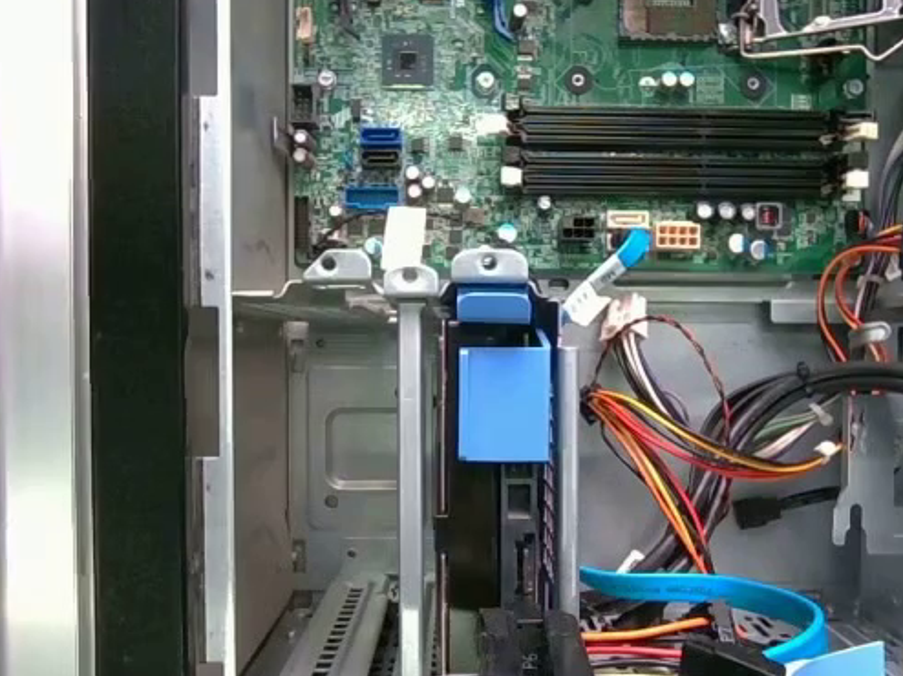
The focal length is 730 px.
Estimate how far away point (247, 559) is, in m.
0.247
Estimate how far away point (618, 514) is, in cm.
32.6
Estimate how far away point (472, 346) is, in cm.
16.9
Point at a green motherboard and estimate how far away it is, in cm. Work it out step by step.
Location: (454, 35)
Endpoints: (293, 95), (865, 95)
Span in the image = 865 − 293 = 572 px
Actual span ≈ 24.5 cm
Distance from the camera = focal length × actual span / span in the image = 730 × 24.5 / 572 = 31.3 cm
